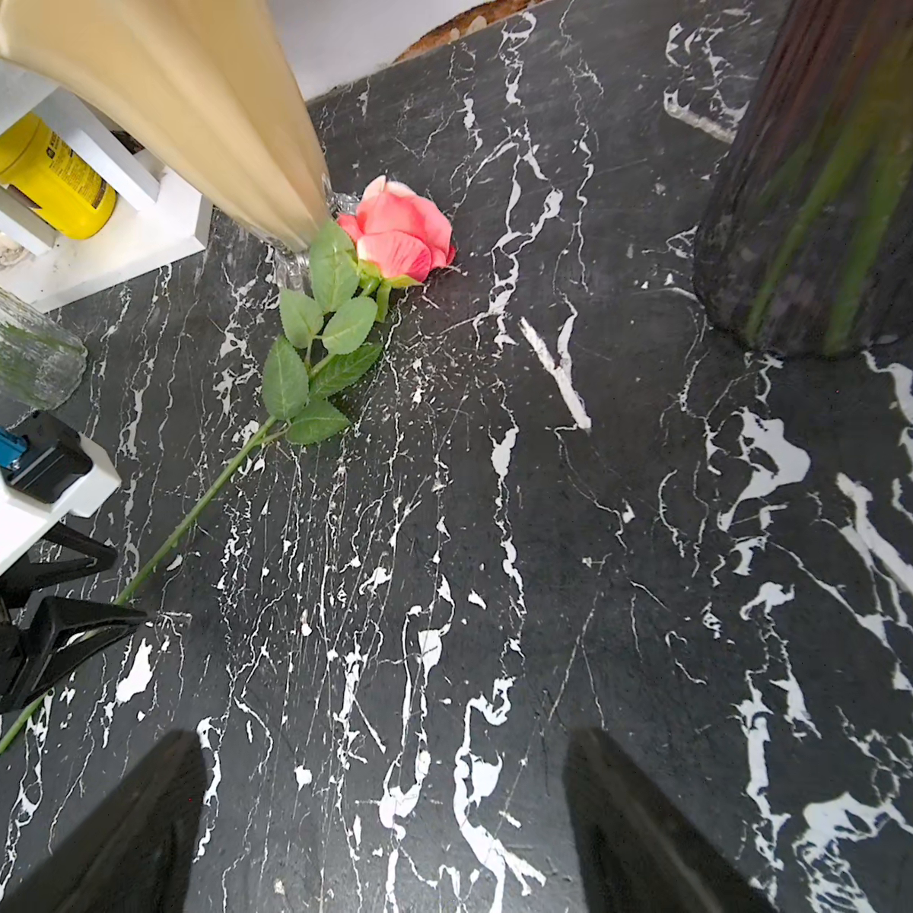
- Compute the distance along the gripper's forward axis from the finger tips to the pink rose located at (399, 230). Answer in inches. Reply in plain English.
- Along the gripper's pointing direction, the pink rose located at (399, 230) lies ahead of the fingertips by 11.5 inches.
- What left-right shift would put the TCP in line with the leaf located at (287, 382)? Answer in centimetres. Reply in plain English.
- The lateral move that lines the hand up with the leaf located at (287, 382) is 7.5 centimetres left.
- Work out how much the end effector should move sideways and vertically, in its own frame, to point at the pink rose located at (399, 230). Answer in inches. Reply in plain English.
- To center the pink rose located at (399, 230) on the tool axis, the gripper moves 0.1 inches right and 2.6 inches up.
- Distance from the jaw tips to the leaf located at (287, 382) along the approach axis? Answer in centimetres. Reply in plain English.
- Looking down the gripper's axis, the fingertips are behind the leaf located at (287, 382) by 27.9 centimetres.
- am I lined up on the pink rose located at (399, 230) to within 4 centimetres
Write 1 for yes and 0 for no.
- 0
